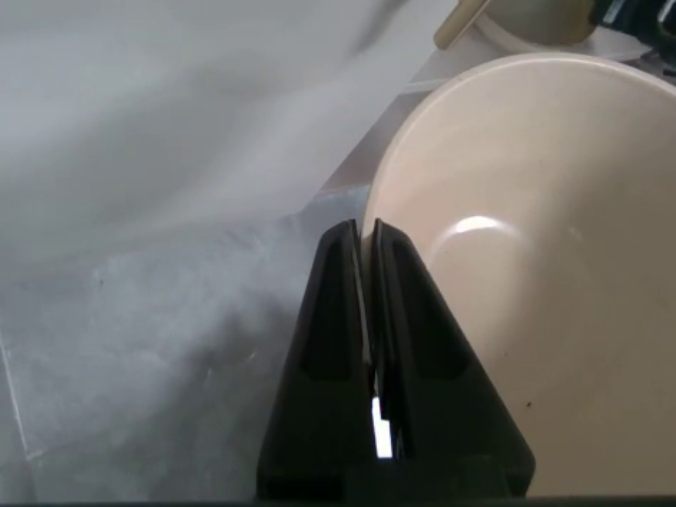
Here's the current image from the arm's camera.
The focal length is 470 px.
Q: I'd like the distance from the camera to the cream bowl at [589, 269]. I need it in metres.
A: 0.174 m
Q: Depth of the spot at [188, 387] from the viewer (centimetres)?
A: 66.6 cm
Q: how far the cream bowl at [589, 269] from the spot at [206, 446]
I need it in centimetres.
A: 62.8 cm
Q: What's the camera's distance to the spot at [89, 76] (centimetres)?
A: 18.8 cm
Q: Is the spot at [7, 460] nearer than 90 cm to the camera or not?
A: yes
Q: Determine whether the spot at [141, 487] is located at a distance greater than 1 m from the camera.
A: no
